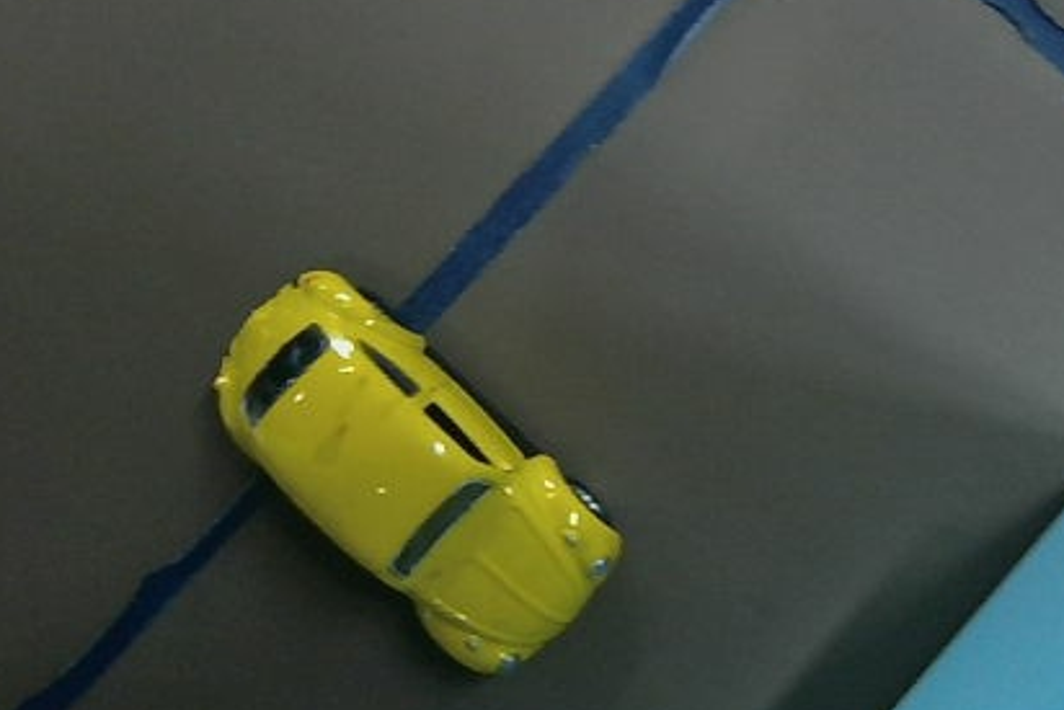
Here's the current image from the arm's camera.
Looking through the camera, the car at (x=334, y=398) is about 26.1 centimetres away.
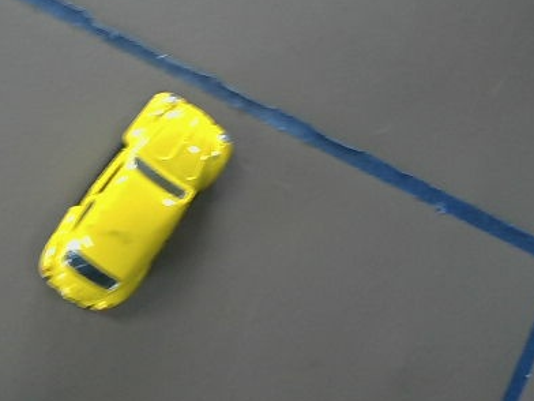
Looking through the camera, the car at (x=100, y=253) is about 28.8 centimetres away.
